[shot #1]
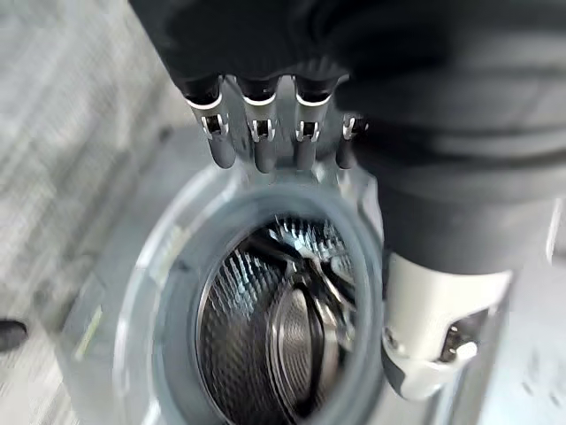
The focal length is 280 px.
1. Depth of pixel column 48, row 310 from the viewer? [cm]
Roughly 54.0 centimeters.
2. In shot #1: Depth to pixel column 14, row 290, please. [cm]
It's 49.7 centimeters away.
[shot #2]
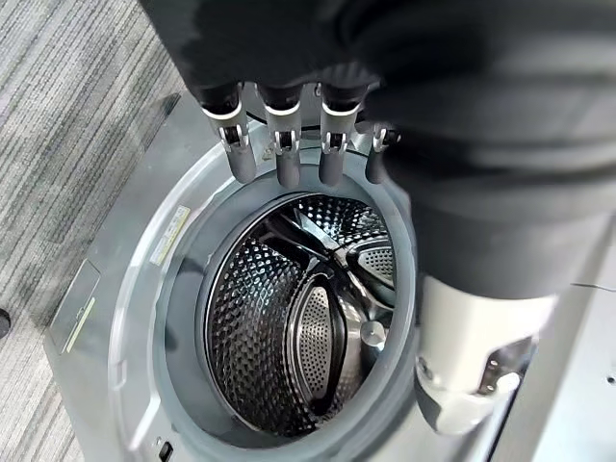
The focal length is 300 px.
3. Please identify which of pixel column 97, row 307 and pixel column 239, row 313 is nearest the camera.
Pixel column 97, row 307, it seems.
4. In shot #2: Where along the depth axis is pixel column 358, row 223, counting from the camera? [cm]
I'd say 71.2 centimeters.
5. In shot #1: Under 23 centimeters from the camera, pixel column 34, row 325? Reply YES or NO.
NO
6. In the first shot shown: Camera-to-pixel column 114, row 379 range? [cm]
Approximately 39.8 centimeters.
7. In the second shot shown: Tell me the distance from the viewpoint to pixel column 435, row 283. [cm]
Pixel column 435, row 283 sits about 7.2 centimeters away.
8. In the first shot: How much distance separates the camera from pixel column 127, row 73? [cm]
Maybe 56.8 centimeters.
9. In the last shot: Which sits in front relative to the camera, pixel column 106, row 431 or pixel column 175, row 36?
Pixel column 175, row 36 is nearer the lens.
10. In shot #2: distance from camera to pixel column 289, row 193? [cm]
I'd estimate 39.3 centimeters.
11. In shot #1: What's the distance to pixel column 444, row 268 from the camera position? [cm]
Estimated at 6.3 centimeters.
